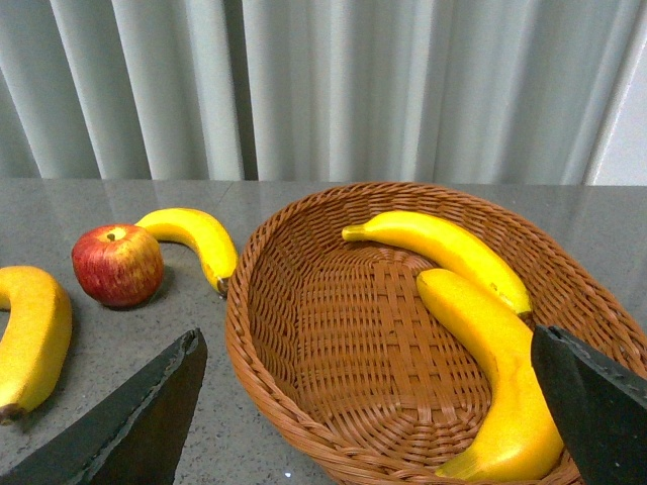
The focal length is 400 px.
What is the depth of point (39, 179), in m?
0.639
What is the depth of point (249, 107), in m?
0.605
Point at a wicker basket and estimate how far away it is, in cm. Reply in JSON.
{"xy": [367, 386], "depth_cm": 27.2}
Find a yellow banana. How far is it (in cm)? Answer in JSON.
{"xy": [432, 236], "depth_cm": 38.5}
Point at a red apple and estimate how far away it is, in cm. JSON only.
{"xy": [117, 263], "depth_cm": 33.1}
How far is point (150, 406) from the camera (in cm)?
7.4
